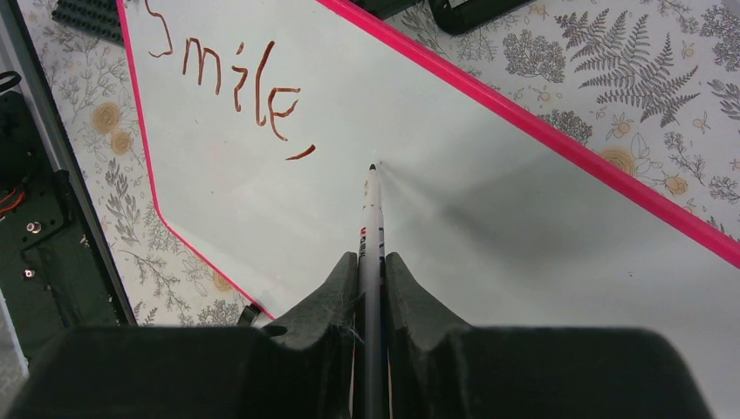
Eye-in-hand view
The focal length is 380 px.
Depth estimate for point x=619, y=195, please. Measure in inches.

5.6 inches

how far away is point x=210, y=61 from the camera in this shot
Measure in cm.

21.7 centimeters

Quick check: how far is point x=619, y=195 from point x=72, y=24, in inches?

24.7 inches

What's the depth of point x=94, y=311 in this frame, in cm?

42.5 centimeters

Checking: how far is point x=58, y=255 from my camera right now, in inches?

17.3 inches

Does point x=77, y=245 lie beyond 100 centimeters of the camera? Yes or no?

no

